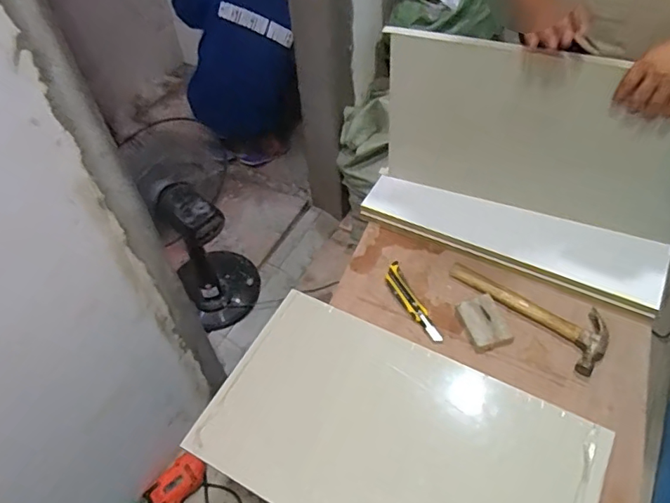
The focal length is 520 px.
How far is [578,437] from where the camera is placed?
0.874m

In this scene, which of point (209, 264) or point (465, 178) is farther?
point (209, 264)

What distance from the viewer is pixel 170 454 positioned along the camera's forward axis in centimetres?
131.2

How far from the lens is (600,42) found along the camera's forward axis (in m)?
0.961

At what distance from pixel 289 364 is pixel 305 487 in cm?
24.8

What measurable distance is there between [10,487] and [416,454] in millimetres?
748

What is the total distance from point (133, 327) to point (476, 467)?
2.392 feet

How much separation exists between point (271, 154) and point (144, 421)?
1.101 m

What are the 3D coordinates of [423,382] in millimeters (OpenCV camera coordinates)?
(174, 256, 1012)

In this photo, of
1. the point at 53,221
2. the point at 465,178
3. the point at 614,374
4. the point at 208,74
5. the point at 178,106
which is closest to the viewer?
the point at 53,221

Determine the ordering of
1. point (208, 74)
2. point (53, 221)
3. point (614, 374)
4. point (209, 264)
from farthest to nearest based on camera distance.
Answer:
point (208, 74), point (209, 264), point (614, 374), point (53, 221)

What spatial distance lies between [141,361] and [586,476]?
869mm

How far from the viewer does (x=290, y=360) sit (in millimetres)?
1007

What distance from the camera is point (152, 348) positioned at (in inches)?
44.05

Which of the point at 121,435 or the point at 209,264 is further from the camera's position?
the point at 209,264

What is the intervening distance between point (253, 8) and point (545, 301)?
1.154 meters

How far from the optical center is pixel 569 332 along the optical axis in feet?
3.192

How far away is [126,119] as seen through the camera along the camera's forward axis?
2.242 metres

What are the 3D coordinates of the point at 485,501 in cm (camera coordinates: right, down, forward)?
(28.4, 47.2, 97.6)

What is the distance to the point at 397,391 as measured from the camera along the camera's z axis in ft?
3.354

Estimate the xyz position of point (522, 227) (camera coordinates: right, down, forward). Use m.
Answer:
(0.403, -0.051, 1.115)

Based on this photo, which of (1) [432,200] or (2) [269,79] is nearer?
(1) [432,200]

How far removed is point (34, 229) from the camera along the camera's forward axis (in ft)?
2.548
